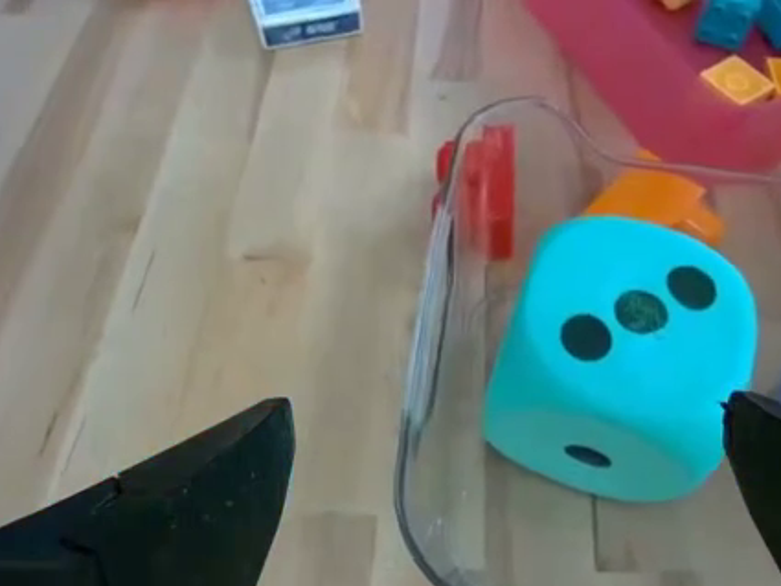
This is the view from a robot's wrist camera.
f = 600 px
> Is 6.8 centimeters more than the distance from the fingertips to the teal die?
Options: Yes | No
No
